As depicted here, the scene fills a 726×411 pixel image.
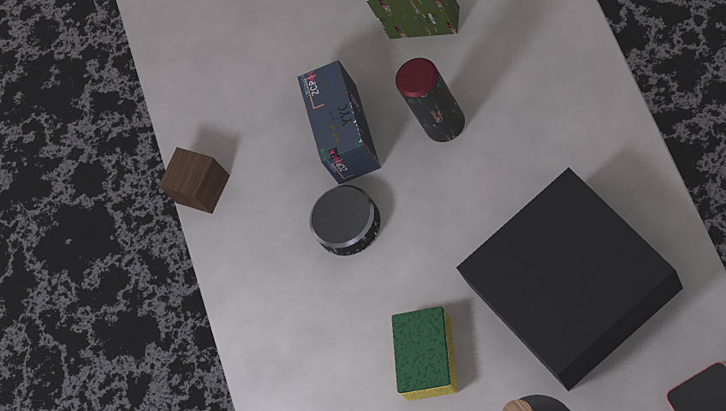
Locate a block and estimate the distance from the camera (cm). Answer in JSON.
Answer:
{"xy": [194, 180], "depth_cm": 211.4}

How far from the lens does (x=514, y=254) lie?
192.8 centimetres

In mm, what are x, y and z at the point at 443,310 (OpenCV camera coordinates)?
(96, 124, 1961)

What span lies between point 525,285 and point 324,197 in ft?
0.993

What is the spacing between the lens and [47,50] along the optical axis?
3137 millimetres

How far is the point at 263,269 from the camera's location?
6.877ft

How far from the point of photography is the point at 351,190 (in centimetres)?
206.1

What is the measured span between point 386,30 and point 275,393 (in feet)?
1.628

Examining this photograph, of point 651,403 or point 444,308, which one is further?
point 444,308

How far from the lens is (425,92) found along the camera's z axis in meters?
1.970

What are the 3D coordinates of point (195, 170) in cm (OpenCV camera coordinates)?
(-21.5, -4.4, 211.9)

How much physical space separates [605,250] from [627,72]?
0.268 m

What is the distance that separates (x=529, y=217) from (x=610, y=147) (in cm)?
15.2

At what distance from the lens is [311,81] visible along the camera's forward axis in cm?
210.1

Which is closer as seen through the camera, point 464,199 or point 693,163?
point 464,199

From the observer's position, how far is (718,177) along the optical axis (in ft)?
8.534

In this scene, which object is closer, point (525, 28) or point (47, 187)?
point (525, 28)

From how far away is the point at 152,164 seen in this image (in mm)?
2954

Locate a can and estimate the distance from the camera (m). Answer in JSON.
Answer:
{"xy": [430, 99], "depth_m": 1.986}
